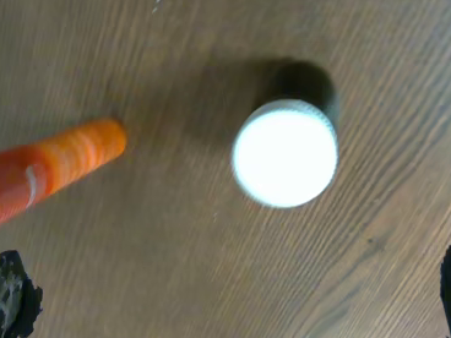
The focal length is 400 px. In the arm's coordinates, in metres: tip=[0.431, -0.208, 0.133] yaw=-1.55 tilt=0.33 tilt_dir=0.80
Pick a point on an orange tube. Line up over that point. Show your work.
Orange tube: at (5, 180)
Where the gripper would land: (277, 144)
Offset right in the picture ~ -0.094 m
Offset up in the picture ~ 0.003 m
Picture right, in the arm's axes = (cos(yaw), sin(yaw)) = (cos(-1.55), sin(-1.55)) = (0.021, -1.000)
Picture up, in the arm's axes = (-sin(yaw), cos(yaw)) = (1.000, 0.021)
Move = offset right * picture right + offset up * picture up = -0.094 * (0.021, -1.000) + 0.003 * (1.000, 0.021) = (0.001, 0.094) m
Target = tip + move = (0.431, -0.208) + (0.001, 0.094) = (0.432, -0.114) m
Length of the move = sqrt(0.001**2 + 0.094**2) = 0.094 m
Lined up before moving (within 0.02 m)? 0.094 >= 0.02, so no
